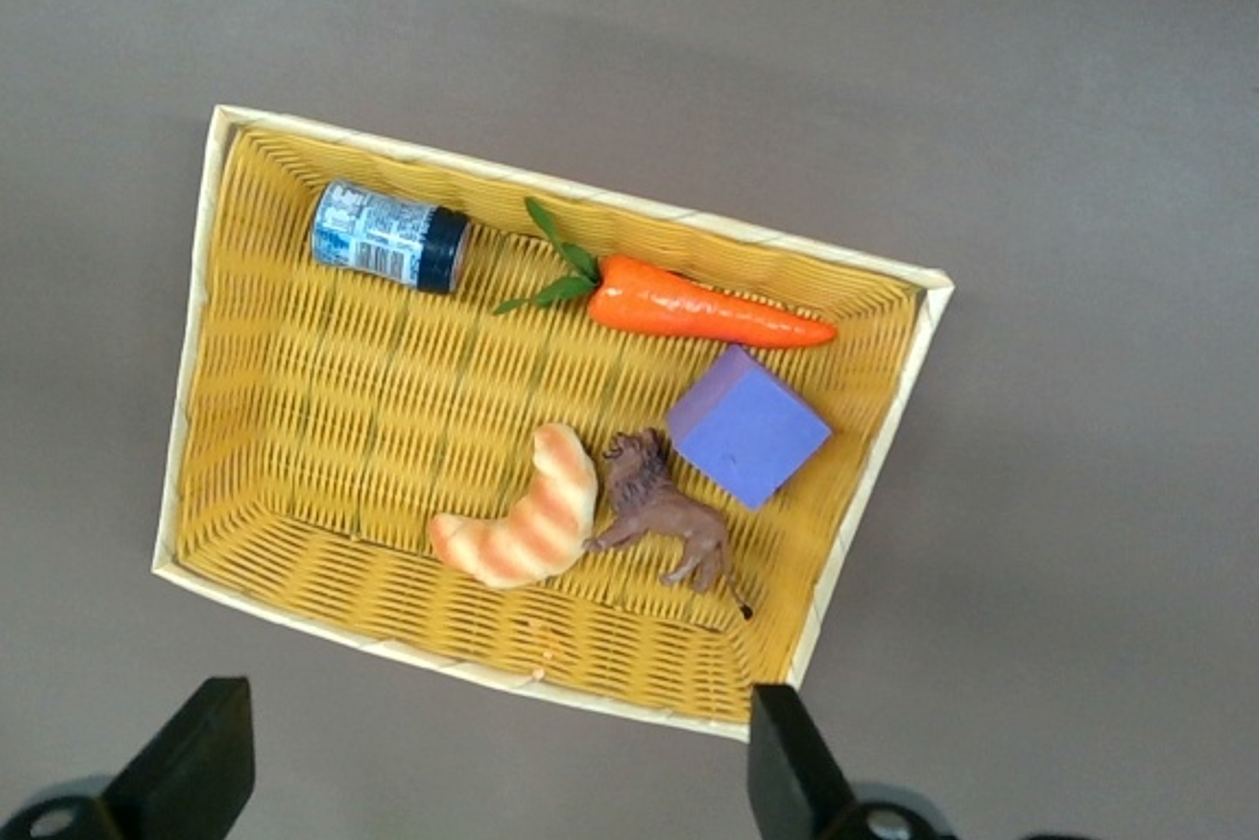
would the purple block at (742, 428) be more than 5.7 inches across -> no
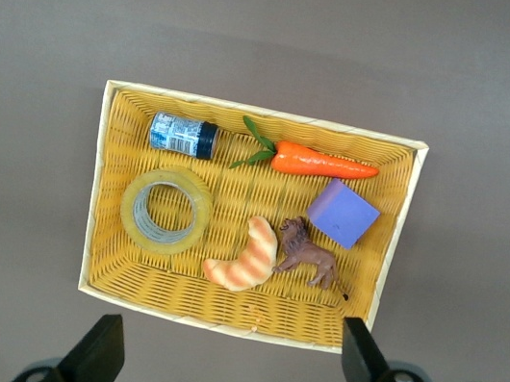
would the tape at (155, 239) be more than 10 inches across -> no
